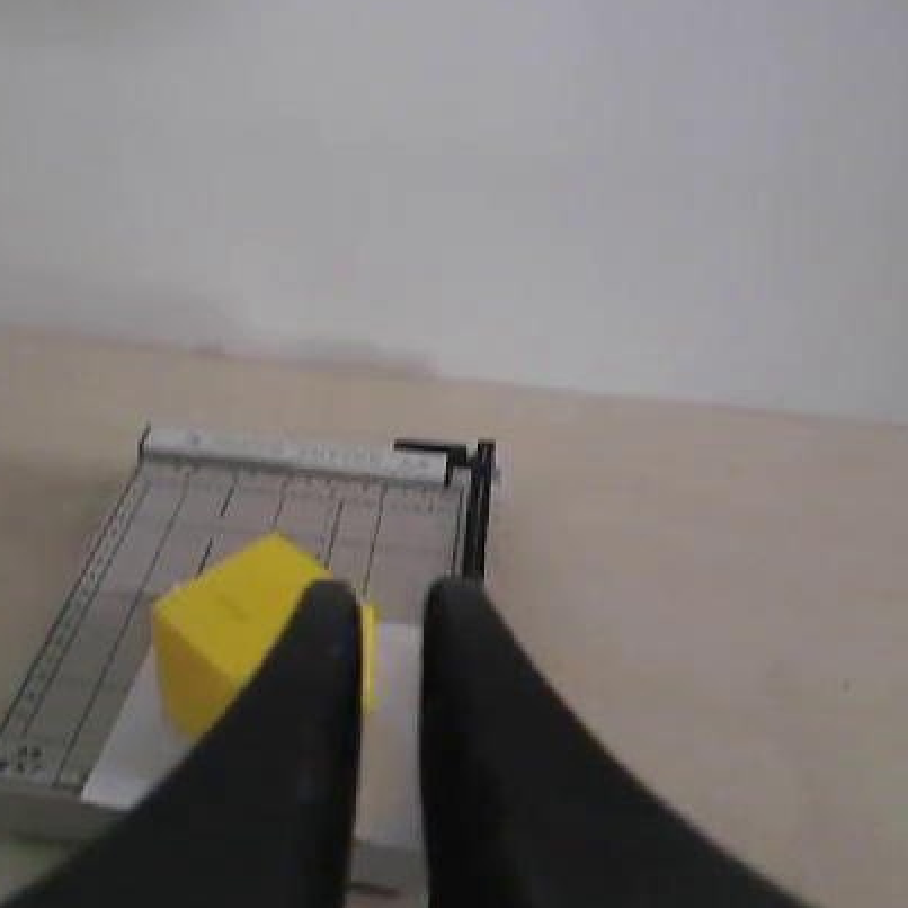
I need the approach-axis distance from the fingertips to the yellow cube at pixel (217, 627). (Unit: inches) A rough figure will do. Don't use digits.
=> Ten inches
